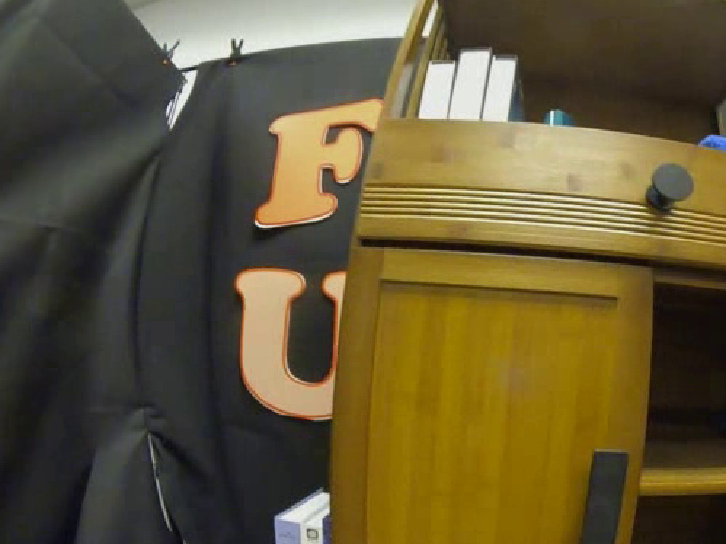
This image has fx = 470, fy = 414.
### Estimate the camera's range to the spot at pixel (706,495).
It's about 22.0 inches away.

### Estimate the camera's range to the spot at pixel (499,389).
It's about 14.8 inches away.

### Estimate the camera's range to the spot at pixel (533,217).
It's about 15.8 inches away.

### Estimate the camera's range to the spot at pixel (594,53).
It's about 27.7 inches away.

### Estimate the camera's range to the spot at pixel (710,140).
It's about 16.3 inches away.

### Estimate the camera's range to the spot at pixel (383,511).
It's about 14.8 inches away.

